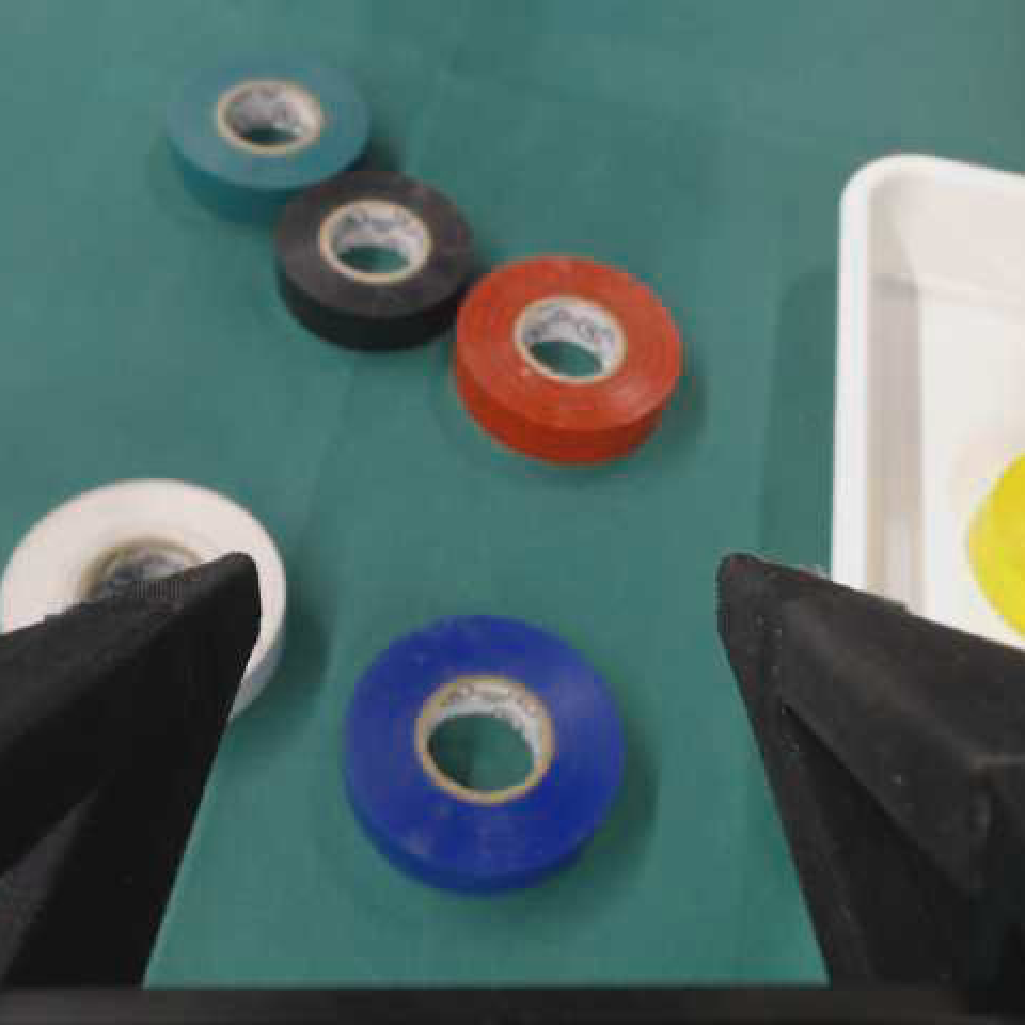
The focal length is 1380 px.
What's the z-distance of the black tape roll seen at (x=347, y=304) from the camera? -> around 43.7 centimetres
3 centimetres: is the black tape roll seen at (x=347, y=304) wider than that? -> yes
